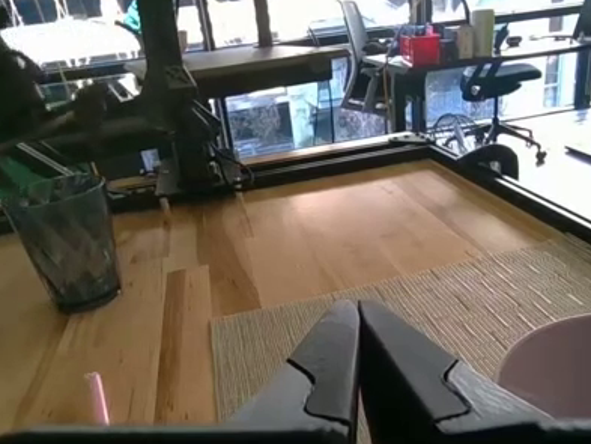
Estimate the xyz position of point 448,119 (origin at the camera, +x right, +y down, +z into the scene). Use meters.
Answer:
(1.085, -0.721, 3.442)

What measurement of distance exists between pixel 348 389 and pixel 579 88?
4303 mm

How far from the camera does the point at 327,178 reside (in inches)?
29.94

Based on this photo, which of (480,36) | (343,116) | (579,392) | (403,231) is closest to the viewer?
(579,392)

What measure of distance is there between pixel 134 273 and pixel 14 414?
0.208 m

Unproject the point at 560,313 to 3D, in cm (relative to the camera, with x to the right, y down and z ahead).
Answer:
(20.9, 7.3, 37.7)

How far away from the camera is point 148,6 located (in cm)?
64.0

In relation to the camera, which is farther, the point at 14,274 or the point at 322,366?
the point at 14,274

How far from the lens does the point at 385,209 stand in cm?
61.6

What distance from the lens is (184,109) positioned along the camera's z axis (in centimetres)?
68.1

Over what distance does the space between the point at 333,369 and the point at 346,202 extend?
1.926ft

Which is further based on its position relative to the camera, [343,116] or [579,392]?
[343,116]

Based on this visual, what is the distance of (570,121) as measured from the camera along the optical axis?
3.662 meters

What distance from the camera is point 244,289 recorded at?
0.473 meters

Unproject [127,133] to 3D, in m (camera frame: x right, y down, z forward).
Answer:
(-0.331, -0.174, 0.983)

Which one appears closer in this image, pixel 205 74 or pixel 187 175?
pixel 187 175

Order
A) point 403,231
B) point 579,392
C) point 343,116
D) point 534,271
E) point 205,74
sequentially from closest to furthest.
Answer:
point 579,392 < point 534,271 < point 403,231 < point 205,74 < point 343,116

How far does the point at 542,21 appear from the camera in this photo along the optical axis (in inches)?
134.84

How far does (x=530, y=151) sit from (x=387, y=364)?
12.606ft

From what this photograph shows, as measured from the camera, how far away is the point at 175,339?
0.411 meters

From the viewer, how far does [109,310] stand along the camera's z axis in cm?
46.9

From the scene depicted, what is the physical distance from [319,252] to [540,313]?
22.9 cm

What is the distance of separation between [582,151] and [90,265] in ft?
11.916
